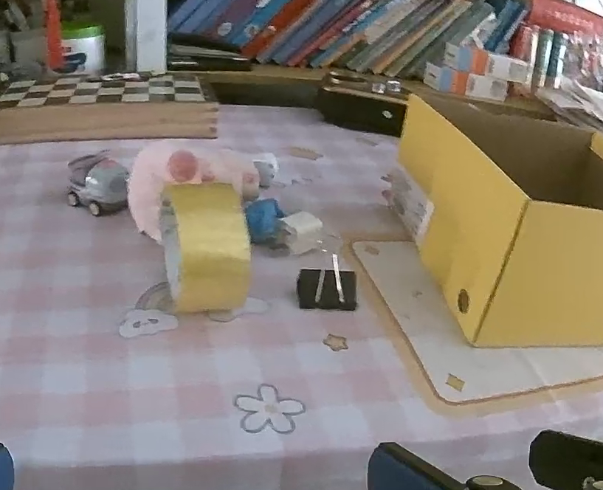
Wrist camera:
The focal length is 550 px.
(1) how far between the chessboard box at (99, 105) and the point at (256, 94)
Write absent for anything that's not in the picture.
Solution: Around 10.8 inches.
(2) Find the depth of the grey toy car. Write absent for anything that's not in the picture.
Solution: Around 17.5 inches.
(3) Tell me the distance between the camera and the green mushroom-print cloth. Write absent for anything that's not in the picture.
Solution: absent
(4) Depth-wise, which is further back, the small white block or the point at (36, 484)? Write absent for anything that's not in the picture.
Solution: The small white block.
